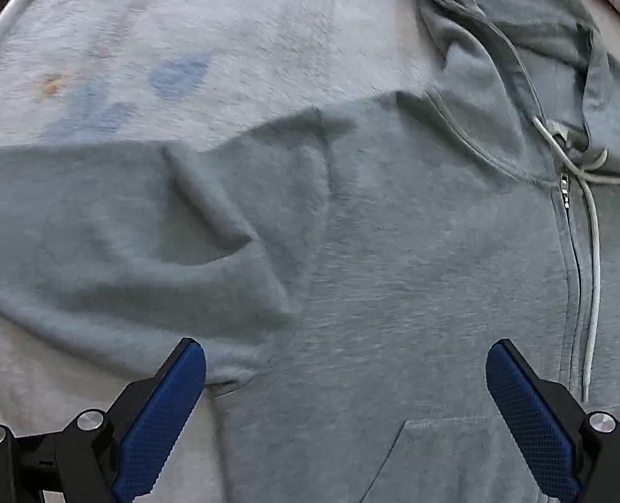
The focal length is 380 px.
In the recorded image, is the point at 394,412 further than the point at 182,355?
Yes

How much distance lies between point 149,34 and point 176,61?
0.063m

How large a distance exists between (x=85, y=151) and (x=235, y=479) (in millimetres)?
273

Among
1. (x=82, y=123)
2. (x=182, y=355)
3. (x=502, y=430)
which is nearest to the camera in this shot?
(x=182, y=355)

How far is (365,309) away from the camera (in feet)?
0.756

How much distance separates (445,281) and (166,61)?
297 millimetres

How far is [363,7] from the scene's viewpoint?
1.010 feet

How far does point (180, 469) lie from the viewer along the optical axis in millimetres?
207

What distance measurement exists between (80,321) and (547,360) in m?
0.322

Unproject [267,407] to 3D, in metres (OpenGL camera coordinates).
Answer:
(-0.027, -0.094, -0.216)

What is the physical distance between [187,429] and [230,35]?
1.046 ft

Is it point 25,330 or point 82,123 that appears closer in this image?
point 25,330

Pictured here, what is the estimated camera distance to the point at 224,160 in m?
0.264

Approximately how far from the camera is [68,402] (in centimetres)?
21.8

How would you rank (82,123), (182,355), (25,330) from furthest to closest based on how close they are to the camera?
(82,123)
(25,330)
(182,355)

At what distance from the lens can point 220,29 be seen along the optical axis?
0.306 metres

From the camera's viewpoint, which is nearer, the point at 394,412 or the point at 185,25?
the point at 394,412

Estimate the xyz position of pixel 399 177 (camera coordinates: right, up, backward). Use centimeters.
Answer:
(6.1, 5.1, -25.4)

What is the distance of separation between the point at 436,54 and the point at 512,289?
0.207 metres

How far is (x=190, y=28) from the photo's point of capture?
0.309 metres

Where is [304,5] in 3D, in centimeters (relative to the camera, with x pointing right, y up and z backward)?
(-1.0, 23.4, -31.2)

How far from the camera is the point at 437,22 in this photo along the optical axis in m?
0.291

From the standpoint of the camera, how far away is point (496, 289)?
229 mm
